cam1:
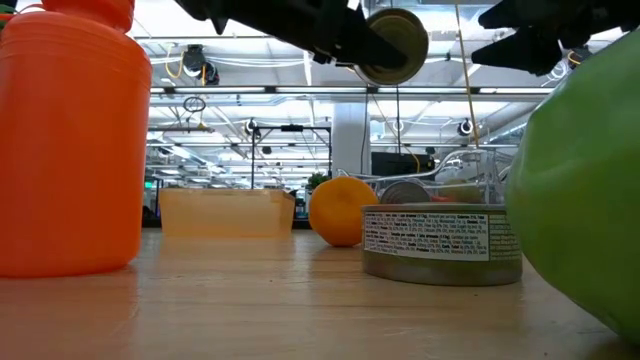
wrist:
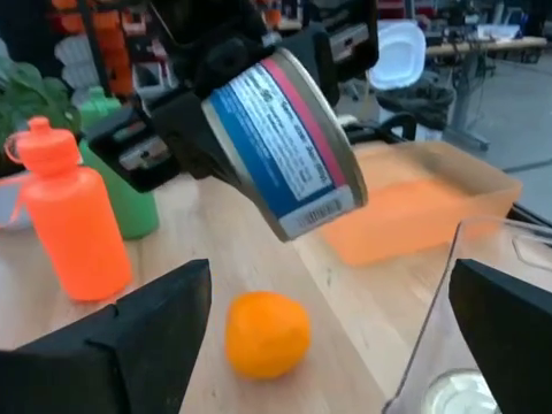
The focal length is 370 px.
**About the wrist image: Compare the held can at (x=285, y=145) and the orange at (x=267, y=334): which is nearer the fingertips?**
The held can.

